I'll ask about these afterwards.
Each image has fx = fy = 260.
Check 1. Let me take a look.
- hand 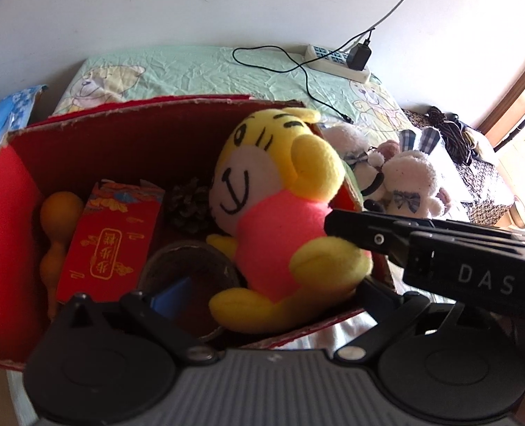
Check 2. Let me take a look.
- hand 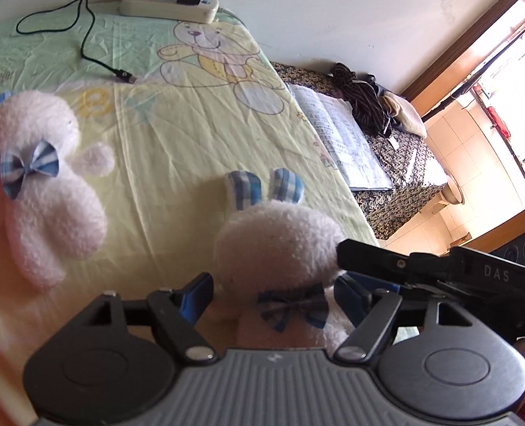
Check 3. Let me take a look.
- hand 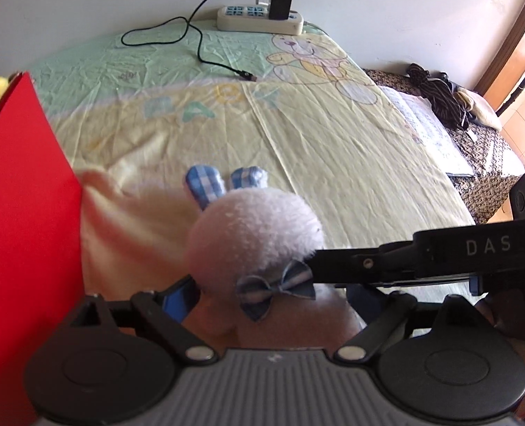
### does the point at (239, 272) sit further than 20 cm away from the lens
no

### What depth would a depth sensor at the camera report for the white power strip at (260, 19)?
38.6 cm

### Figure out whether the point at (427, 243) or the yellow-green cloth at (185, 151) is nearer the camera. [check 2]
the yellow-green cloth at (185, 151)

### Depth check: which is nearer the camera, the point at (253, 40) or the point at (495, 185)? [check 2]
the point at (253, 40)

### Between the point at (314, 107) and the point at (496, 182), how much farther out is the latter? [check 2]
95.3 cm

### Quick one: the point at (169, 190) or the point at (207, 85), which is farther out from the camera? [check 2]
the point at (207, 85)

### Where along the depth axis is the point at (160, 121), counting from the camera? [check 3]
25.5 cm

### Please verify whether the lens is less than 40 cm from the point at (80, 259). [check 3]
yes

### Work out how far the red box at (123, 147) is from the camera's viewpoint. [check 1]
21.1 cm

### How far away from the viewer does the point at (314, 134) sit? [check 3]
27.2 cm

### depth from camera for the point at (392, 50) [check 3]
61.1 cm

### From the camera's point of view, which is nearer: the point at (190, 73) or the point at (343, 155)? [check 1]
the point at (343, 155)

